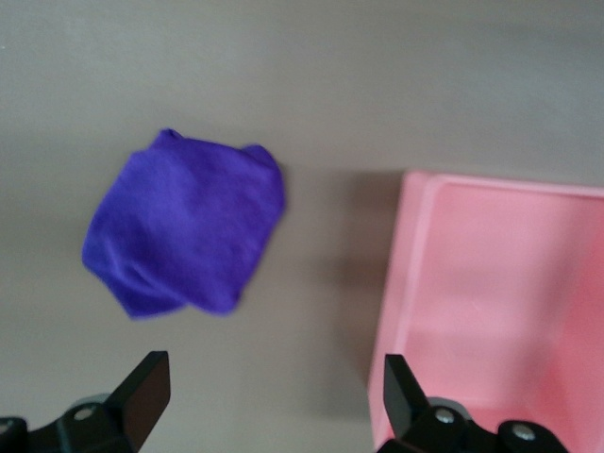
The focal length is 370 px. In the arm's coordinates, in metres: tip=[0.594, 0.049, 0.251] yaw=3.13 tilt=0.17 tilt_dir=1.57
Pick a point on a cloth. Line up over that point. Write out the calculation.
Cloth: pixel (191, 226)
Spot straight below the gripper: (291, 218)
Gap right in the picture ≈ -0.107 m
Gap up in the picture ≈ -0.004 m
Picture right, in the arm's axes = (cos(yaw), sin(yaw)) = (cos(3.13), sin(3.13)) = (-1.000, 0.012)
Picture up, in the arm's axes = (-sin(yaw), cos(yaw)) = (-0.012, -1.000)
Move = gap right × picture right + gap up × picture up = -0.107 × (-1.000, 0.012) + (-0.004) × (-0.012, -1.000) = (0.107, 0.003) m
New position = tip + move = (0.594, 0.049) + (0.107, 0.003) = (0.701, 0.052) m
Distance to move = √(0.107² + 0.003²) = 0.107 m
Lined up already (within 0.02 m)? 0.107 ≥ 0.02, so no
